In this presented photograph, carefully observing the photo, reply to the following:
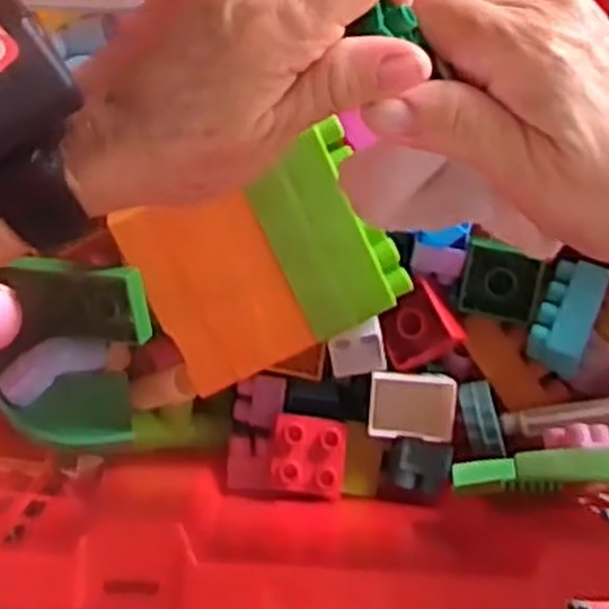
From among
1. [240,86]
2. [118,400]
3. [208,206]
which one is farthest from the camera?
[118,400]

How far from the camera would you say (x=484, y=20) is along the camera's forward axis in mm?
263

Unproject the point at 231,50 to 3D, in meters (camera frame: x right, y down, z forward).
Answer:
(-0.020, -0.071, 0.244)

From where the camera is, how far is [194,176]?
0.874 ft

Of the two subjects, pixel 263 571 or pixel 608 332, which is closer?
pixel 263 571

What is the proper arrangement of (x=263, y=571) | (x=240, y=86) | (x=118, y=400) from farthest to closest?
(x=118, y=400) → (x=263, y=571) → (x=240, y=86)

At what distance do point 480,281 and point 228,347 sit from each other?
116 millimetres

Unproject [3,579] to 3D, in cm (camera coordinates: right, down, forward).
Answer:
(-10.0, 9.0, 30.4)

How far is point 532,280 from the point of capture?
40.4 centimetres

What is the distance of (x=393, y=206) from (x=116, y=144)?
0.325 ft

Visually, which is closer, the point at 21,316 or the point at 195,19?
the point at 195,19

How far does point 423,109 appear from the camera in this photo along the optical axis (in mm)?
267

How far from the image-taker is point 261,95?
0.823 ft

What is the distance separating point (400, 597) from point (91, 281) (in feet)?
0.545

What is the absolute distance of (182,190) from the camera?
10.62 inches

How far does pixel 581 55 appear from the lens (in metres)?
0.261

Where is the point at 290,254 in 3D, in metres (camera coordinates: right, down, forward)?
(-0.006, -0.021, 0.374)

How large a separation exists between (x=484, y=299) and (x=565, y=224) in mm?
136

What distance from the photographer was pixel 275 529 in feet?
1.323

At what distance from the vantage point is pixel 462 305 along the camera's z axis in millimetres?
412

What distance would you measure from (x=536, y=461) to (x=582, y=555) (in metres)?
0.039

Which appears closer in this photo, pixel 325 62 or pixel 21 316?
pixel 325 62
